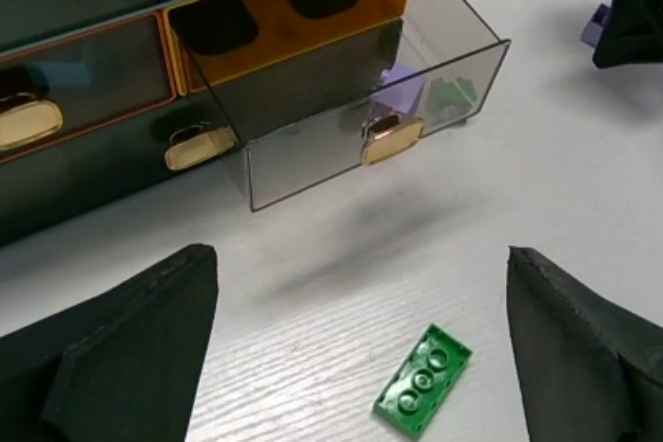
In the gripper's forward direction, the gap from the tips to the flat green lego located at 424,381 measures 77 millimetres.
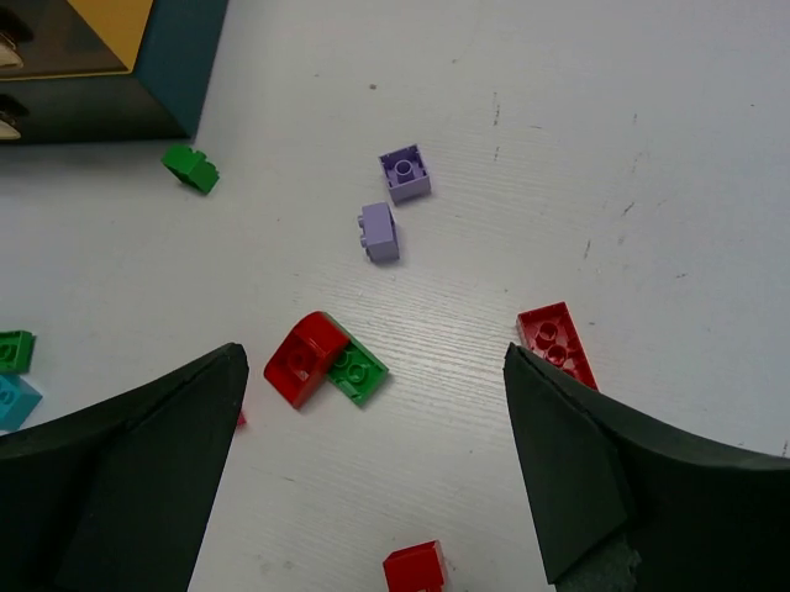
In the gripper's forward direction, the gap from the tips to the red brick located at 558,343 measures 98 millimetres.
